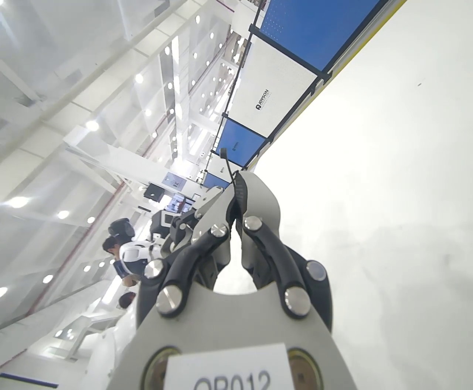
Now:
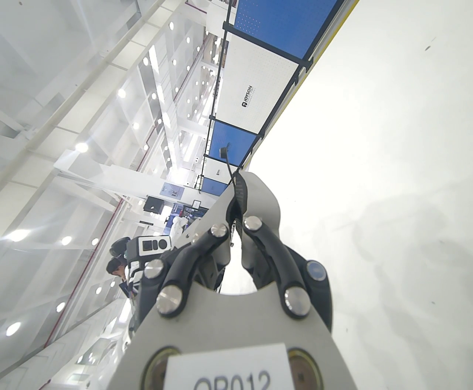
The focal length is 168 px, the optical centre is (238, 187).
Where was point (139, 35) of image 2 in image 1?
[165, 24]
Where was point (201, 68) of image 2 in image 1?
[220, 65]
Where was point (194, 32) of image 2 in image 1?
[219, 28]
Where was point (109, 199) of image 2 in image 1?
[111, 180]
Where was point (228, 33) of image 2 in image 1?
[253, 35]
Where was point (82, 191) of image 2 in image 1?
[86, 169]
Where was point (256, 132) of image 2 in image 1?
[266, 136]
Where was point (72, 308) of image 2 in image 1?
[59, 282]
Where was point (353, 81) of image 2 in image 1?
[362, 101]
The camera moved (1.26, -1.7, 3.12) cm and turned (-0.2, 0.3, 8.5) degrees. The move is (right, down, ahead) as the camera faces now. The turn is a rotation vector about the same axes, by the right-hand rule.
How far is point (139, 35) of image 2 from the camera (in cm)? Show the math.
In image 1: (165, 24)
Lens distortion: small
Without the rotation = (165, 24) rotated by (0.2, -0.3, -8.5) degrees = (140, 35)
Shift in x = 140 − 139 = 1 px, too small to triangulate
Depth ≈ 611.9 cm
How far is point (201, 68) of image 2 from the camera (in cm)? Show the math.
In image 1: (220, 65)
Lens distortion: small
Without the rotation = (220, 65) rotated by (0.2, -0.3, -8.5) degrees = (201, 68)
Shift in x = 201 − 201 = 0 px, too small to triangulate
Depth ≈ 798.9 cm
